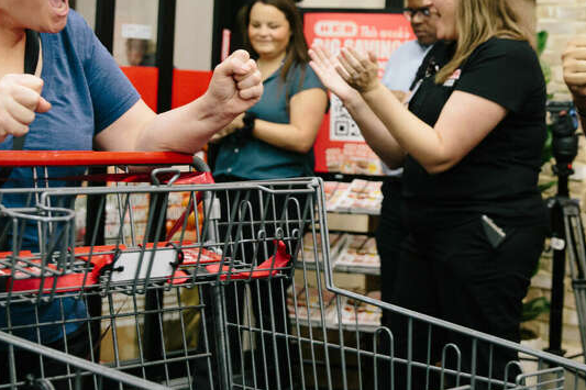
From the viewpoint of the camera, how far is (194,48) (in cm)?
607

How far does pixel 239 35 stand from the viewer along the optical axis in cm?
473

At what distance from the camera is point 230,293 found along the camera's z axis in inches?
71.6

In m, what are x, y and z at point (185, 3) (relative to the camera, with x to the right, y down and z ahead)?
(-0.55, -0.98, 6.02)

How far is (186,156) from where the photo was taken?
1808mm

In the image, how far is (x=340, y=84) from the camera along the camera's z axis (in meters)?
2.90

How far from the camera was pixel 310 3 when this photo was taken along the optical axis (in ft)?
21.2

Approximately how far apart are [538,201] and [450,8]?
0.58 meters

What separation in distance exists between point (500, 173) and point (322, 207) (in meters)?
1.51

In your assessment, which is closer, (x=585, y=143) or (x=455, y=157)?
(x=455, y=157)

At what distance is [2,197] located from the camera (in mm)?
1678

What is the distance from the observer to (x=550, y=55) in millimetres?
5415

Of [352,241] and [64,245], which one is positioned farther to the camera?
[352,241]

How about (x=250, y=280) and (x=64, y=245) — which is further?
(x=250, y=280)

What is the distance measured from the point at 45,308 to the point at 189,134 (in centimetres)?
37

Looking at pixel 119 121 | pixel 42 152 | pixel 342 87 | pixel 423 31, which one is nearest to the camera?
pixel 42 152

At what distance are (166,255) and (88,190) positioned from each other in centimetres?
22

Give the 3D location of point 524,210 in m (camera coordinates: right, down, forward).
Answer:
(0.62, 0.04, 3.13)

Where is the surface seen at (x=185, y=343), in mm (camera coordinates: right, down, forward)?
(-153, 212, 1732)

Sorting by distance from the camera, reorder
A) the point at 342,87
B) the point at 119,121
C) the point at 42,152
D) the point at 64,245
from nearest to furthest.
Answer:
the point at 64,245 → the point at 42,152 → the point at 119,121 → the point at 342,87

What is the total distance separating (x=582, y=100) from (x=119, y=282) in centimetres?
93

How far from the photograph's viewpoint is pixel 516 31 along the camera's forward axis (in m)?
3.12

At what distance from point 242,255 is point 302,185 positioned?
5.6 inches
